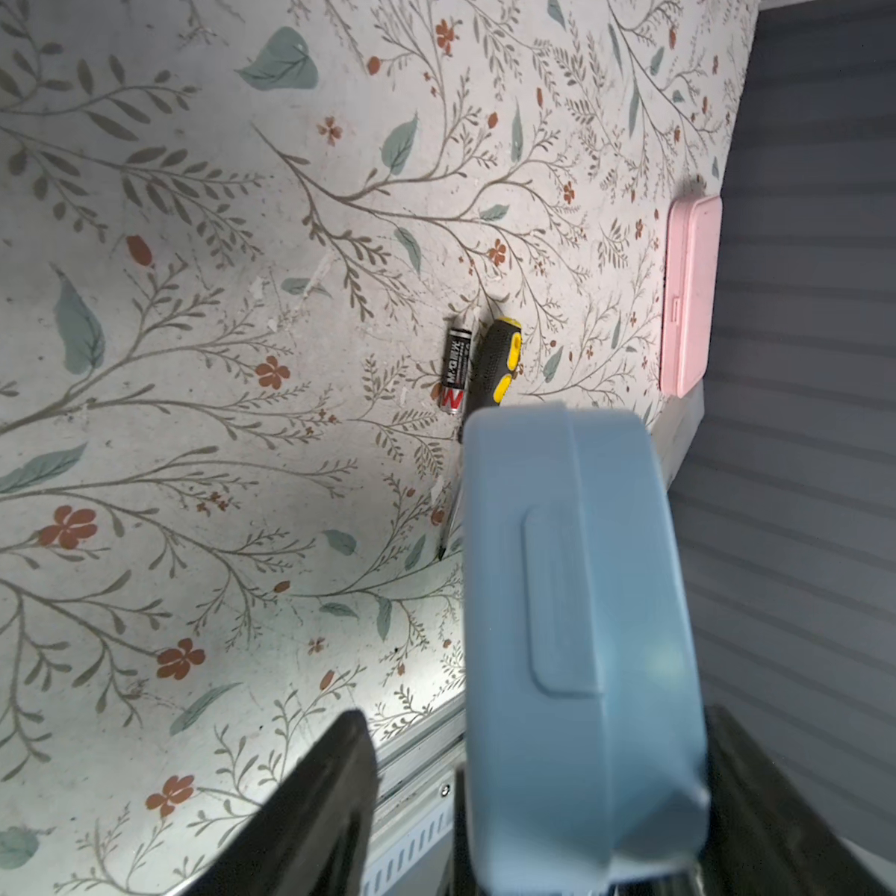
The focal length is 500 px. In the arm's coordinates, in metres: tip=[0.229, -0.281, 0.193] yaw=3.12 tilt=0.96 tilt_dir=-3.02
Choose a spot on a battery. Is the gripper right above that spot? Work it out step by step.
Battery: pixel (458, 337)
Spot straight below the gripper: (146, 495)
Gap right in the image ~ 0.159 m
Gap up in the image ~ 0.036 m
Image right, in the arm's axes = (cos(yaw), sin(yaw)) = (cos(3.12), sin(3.12)) = (-1.000, 0.022)
Image up, in the arm's axes = (-sin(yaw), cos(yaw)) = (-0.022, -1.000)
Move = gap right * image right + gap up * image up = 0.159 * (-1.000, 0.022) + 0.036 * (-0.022, -1.000) = (-0.160, -0.033) m
Target = tip + move = (0.229, -0.281) + (-0.160, -0.033) = (0.069, -0.314) m
Distance to move = sqrt((-0.160)**2 + (-0.033)**2) = 0.163 m
Lined up (within 0.02 m)? 0.163 >= 0.02, so no
